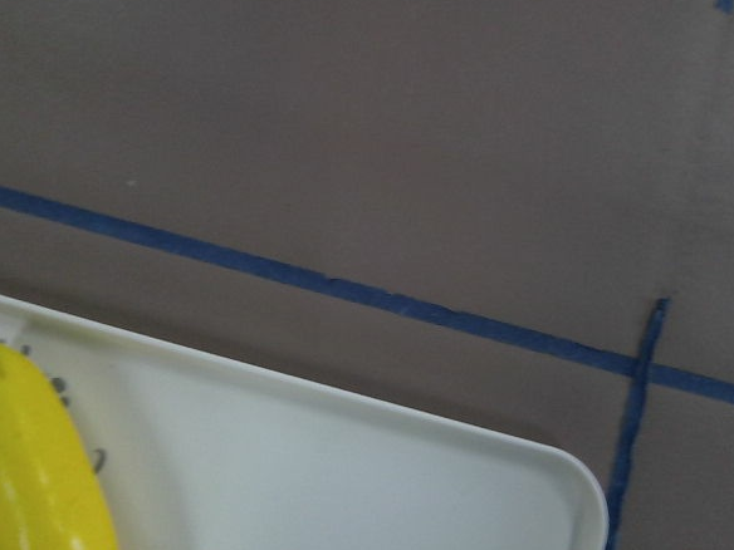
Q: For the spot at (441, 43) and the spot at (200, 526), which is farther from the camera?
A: The spot at (441, 43) is further away.
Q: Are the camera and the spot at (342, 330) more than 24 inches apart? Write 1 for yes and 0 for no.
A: 0
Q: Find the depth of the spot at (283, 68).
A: 12.4 inches.
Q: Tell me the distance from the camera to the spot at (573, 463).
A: The camera is 11.3 inches from the spot at (573, 463).
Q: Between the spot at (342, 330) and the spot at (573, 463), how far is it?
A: approx 5.2 inches
